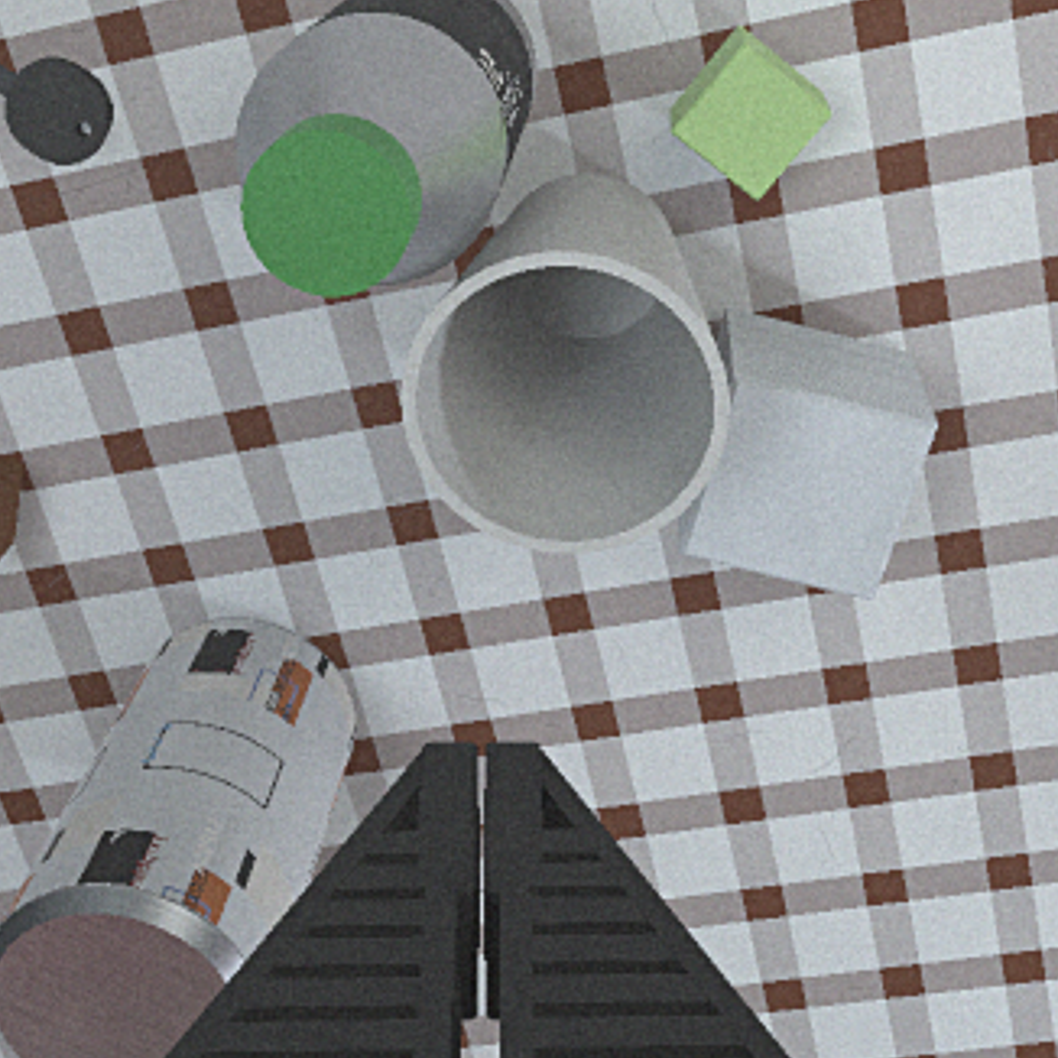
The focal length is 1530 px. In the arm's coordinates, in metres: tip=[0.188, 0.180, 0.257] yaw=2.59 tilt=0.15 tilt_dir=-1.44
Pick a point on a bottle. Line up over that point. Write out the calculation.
Bottle: at (384, 131)
Going straight down, the gripper lands at: (588, 203)
Offset right in the image ≈ -0.032 m
Offset up in the image ≈ 0.038 m
Image right, in the arm's axes = (cos(yaw), sin(yaw)) = (cos(2.59), sin(2.59)) = (-0.852, 0.524)
Image up, in the arm's axes = (-sin(yaw), cos(yaw)) = (-0.524, -0.852)
Move = offset right × image right + offset up × image up = -0.032 × (-0.852, 0.524) + 0.038 × (-0.524, -0.852) = (0.007, -0.049) m
Goal = tip + move = (0.188, 0.180) + (0.007, -0.049) = (0.195, 0.131) m
Distance to move = √(0.007² + (-0.049)²) = 0.049 m
Lined up before moving (within 0.02 m)? 0.049 ≥ 0.02, so no
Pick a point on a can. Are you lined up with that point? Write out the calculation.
Can: at (170, 855)
Going straight down, the gripper lands at: (588, 203)
Offset right in the image ≈ -0.092 m
Offset up in the image ≈ -0.135 m
Image right, in the arm's axes = (cos(yaw), sin(yaw)) = (cos(2.59), sin(2.59)) = (-0.852, 0.524)
Image up, in the arm's axes = (-sin(yaw), cos(yaw)) = (-0.524, -0.852)
Move = offset right × image right + offset up × image up = -0.092 × (-0.852, 0.524) + (-0.135) × (-0.524, -0.852) = (0.149, 0.067) m
Goal = tip + move = (0.188, 0.180) + (0.149, 0.067) = (0.337, 0.247) m
Distance to move = √(0.149² + 0.067²) = 0.163 m
Lined up (within 0.02 m)? 0.163 ≥ 0.02, so no
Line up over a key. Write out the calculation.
Key: at (30, 95)
Going straight down, the gripper lands at: (588, 203)
Offset right in the image ≈ -0.144 m
Offset up in the image ≈ 0.019 m
Image right, in the arm's axes = (cos(yaw), sin(yaw)) = (cos(2.59), sin(2.59)) = (-0.852, 0.524)
Image up, in the arm's axes = (-sin(yaw), cos(yaw)) = (-0.524, -0.852)
Move = offset right × image right + offset up × image up = -0.144 × (-0.852, 0.524) + 0.019 × (-0.524, -0.852) = (0.113, -0.092) m
Goal = tip + move = (0.188, 0.180) + (0.113, -0.092) = (0.301, 0.088) m
Distance to move = √(0.113² + (-0.092)²) = 0.146 m
Lined up before moving (within 0.02 m)? 0.146 ≥ 0.02, so no
